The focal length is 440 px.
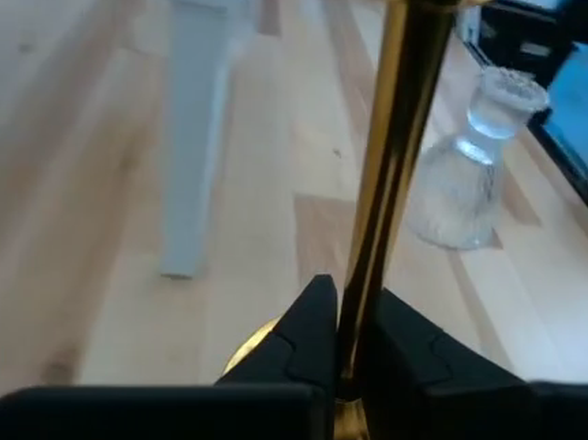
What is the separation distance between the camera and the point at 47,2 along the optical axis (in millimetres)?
416

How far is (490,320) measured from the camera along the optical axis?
25.3 centimetres

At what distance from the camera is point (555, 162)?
418mm

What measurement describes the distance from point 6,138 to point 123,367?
6.82 inches

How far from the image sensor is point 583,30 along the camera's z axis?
67.2 cm

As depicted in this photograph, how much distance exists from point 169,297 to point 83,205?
0.256 ft

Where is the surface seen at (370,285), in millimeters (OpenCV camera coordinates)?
(13, 11, 74)

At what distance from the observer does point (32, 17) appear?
390mm

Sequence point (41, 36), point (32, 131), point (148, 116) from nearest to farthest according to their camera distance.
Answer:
point (32, 131)
point (148, 116)
point (41, 36)

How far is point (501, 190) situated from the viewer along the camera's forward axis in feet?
1.189

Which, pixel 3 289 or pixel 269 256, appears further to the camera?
pixel 269 256

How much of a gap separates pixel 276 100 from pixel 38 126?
0.185 metres

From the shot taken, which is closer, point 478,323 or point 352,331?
point 352,331

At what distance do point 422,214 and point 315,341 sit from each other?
237 millimetres

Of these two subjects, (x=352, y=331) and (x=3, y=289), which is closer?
(x=352, y=331)

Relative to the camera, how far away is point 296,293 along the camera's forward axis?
0.236 m

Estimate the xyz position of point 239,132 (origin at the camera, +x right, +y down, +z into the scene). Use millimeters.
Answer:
(-41, -66, 335)

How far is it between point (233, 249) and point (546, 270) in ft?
0.703

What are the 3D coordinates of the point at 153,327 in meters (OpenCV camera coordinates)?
(-0.064, 0.049, 0.202)

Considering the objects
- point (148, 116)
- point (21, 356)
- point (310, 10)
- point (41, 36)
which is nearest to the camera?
point (21, 356)

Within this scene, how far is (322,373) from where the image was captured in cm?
6.1

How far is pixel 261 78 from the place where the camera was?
16.16 inches

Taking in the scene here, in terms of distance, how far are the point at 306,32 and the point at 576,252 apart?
1.231 ft
